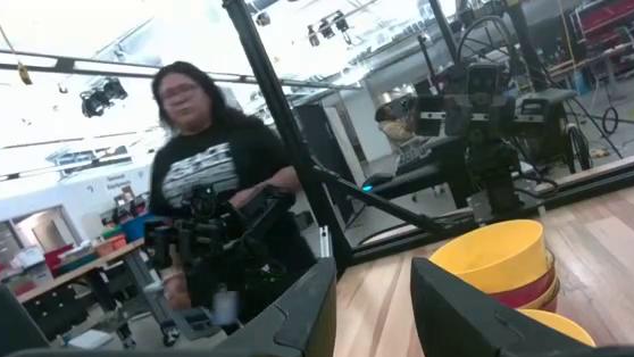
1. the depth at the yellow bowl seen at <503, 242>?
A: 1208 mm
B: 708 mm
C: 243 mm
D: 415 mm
D
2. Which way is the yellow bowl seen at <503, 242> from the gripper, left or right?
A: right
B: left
A
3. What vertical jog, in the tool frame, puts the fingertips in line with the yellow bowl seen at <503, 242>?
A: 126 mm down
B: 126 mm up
A
